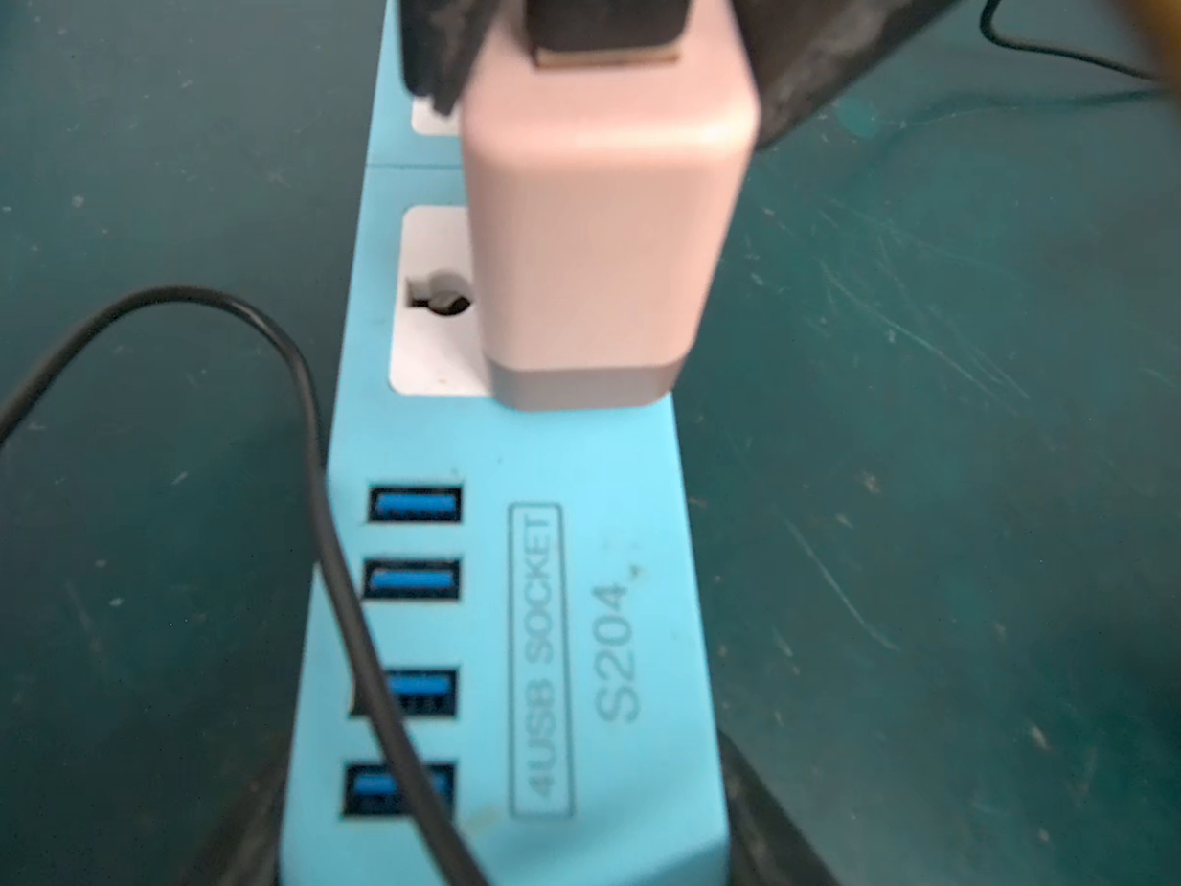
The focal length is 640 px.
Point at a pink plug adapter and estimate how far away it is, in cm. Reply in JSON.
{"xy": [607, 147], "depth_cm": 6.0}
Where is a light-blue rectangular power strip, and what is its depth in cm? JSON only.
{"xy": [544, 639], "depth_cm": 7.6}
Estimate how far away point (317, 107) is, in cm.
15.0
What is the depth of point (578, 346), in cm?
7.8
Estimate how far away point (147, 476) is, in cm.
10.7
